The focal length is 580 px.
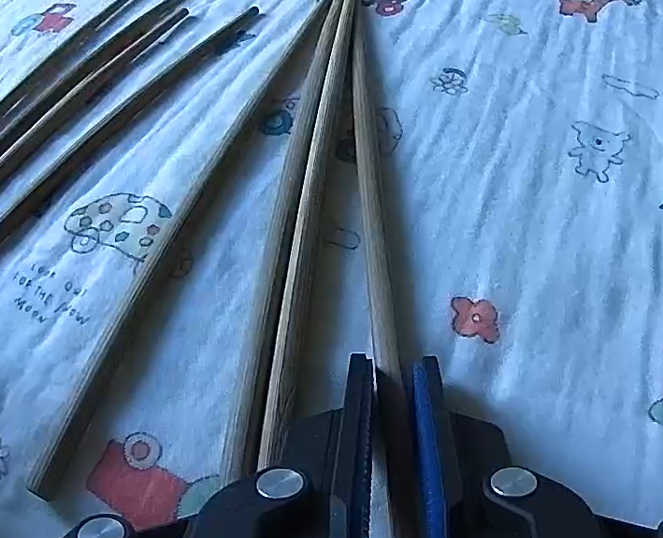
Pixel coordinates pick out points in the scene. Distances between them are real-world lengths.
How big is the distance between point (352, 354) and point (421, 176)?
0.219 ft

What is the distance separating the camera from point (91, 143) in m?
0.19

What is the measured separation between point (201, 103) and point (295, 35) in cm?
4.7

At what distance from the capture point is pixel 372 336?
0.454 ft

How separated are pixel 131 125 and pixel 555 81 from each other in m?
0.16

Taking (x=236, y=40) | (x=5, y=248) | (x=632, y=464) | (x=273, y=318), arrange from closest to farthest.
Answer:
(x=632, y=464)
(x=273, y=318)
(x=5, y=248)
(x=236, y=40)

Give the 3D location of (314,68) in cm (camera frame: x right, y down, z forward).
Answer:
(-0.7, -7.2, 20.0)

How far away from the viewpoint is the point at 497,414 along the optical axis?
0.12 metres

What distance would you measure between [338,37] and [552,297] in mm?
131

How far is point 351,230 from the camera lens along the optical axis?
16.0 centimetres

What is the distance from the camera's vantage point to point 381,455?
4.75 inches

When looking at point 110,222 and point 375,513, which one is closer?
point 375,513

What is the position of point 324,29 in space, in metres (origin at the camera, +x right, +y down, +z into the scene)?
(-0.004, -0.095, 0.216)

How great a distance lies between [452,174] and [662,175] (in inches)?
2.72

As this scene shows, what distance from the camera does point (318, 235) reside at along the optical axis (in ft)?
0.52

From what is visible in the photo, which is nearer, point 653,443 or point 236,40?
point 653,443

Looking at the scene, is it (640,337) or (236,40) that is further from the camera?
(236,40)

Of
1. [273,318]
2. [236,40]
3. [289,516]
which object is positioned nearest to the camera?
[289,516]

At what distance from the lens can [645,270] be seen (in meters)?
0.14

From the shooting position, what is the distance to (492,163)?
0.17 metres

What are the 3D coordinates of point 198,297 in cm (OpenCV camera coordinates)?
(-3.5, 0.8, 15.1)

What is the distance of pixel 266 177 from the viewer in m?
0.17

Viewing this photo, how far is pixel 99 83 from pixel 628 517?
238 mm
